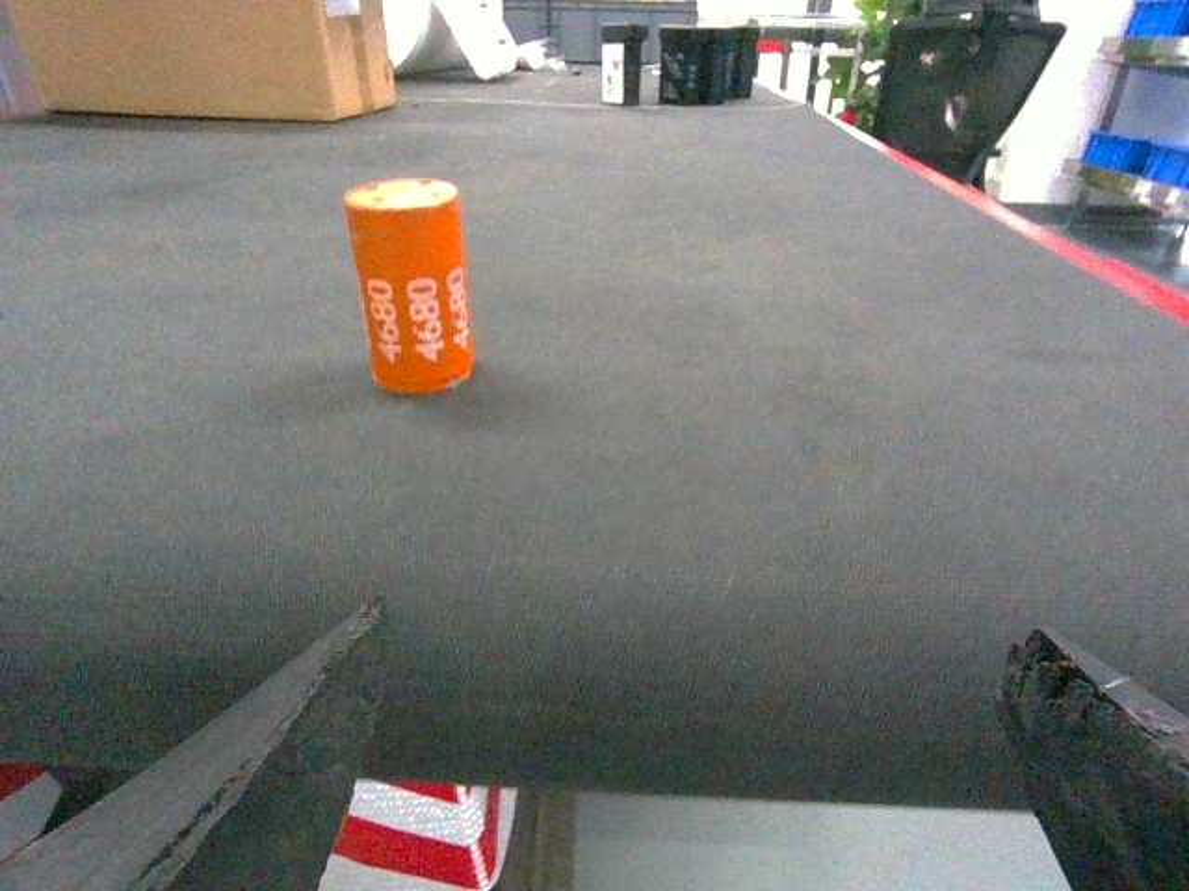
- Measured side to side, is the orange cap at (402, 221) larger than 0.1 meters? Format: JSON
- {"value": false}
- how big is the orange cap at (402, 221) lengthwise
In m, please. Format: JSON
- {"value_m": 0.087}
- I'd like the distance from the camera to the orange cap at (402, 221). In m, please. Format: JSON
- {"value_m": 0.282}
